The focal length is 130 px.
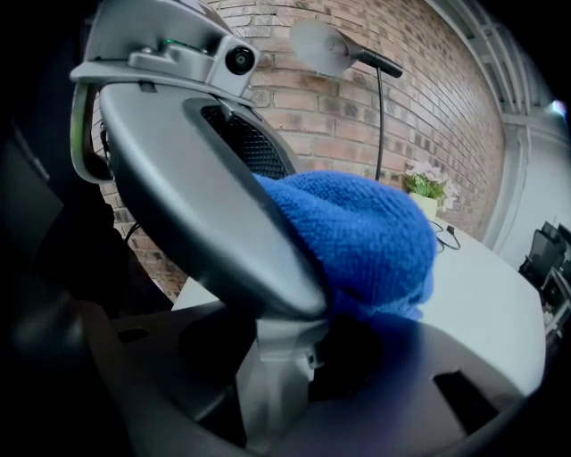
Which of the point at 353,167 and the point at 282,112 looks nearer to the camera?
the point at 282,112

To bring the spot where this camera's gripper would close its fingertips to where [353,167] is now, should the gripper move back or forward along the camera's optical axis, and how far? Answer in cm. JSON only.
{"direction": "forward", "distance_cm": 26.1}

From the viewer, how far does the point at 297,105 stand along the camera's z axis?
27.9 cm

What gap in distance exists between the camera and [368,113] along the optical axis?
11.61 inches

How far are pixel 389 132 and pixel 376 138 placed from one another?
64 mm

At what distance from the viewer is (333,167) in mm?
363

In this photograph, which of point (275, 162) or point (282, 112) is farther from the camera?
point (282, 112)

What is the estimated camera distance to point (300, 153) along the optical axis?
339mm

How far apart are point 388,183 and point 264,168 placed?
20.20 inches

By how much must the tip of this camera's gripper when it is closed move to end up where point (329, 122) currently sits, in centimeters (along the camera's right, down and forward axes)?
(13.0, -33.8, 19.9)

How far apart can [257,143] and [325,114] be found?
13.86 inches

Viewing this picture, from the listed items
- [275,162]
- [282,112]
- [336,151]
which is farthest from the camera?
[336,151]

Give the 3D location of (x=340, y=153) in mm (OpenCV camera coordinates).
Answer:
(162, -211, 347)

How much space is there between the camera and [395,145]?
34.1cm

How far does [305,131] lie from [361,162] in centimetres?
19.8

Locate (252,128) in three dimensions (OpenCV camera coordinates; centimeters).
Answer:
(-2.1, -6.4, 7.5)

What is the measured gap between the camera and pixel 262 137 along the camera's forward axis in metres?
0.079

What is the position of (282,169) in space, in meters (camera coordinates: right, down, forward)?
(-0.002, -0.036, 0.080)

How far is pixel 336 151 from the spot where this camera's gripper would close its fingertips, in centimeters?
39.1

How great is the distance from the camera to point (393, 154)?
1.169 ft

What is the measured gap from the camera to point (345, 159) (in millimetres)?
355

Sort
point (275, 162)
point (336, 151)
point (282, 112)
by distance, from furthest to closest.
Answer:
point (336, 151), point (282, 112), point (275, 162)

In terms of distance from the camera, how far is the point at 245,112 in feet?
0.256

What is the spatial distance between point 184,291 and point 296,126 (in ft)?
1.327
